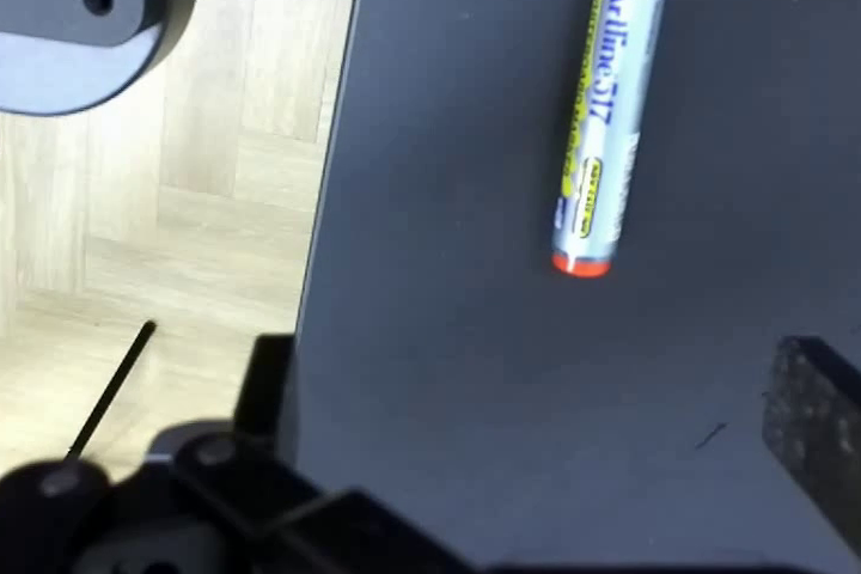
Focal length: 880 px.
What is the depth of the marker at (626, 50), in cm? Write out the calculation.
Actual size ≈ 1.7 cm
Edges: (587, 43), (651, 55)
Apparent size = √((651 - 587)² + (55 - 43)²) = 65 px
Distance from the camera = focal length · actual size / apparent size = 880 · 1.7 / 65 = 23.0 cm
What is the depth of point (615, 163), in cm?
24.5
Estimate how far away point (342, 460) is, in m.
0.320
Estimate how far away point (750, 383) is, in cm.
29.4
